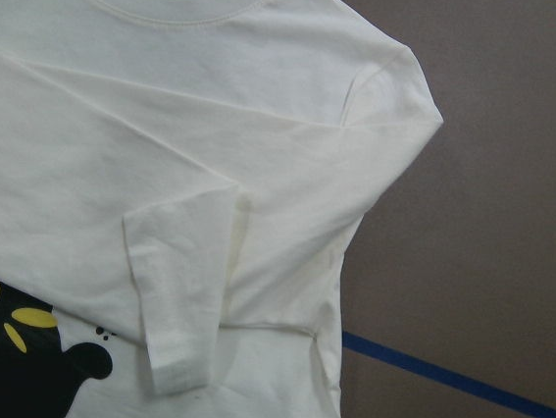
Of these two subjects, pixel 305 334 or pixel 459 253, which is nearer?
pixel 305 334

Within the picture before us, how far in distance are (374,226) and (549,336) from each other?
146 mm

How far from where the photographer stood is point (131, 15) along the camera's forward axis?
1.110ft

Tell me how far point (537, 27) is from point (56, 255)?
409mm

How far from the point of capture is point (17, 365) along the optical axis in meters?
0.28

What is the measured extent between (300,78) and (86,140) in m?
0.16

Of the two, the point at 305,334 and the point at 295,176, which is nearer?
the point at 305,334

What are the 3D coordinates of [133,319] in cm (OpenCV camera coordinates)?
(-9.3, 7.1, 29.3)

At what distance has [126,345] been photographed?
0.29m

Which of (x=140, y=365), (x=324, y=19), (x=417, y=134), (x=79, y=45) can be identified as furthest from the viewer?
(x=324, y=19)

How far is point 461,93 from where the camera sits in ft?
1.16

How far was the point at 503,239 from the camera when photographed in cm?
33.3

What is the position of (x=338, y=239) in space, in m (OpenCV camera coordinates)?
(0.042, 0.022, 0.316)

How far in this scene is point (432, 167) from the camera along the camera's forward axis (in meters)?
0.34

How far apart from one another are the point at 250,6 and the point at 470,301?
0.898ft

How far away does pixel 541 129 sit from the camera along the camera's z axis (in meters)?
0.35

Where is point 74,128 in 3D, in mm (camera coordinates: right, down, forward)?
(-142, -56, 316)

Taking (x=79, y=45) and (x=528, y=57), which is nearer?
(x=79, y=45)

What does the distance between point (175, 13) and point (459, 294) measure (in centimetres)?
29.4

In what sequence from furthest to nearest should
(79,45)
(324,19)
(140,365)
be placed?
(324,19) > (79,45) > (140,365)

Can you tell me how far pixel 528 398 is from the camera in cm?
31.1

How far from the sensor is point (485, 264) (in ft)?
1.07

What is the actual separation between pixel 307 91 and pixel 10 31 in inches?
8.67
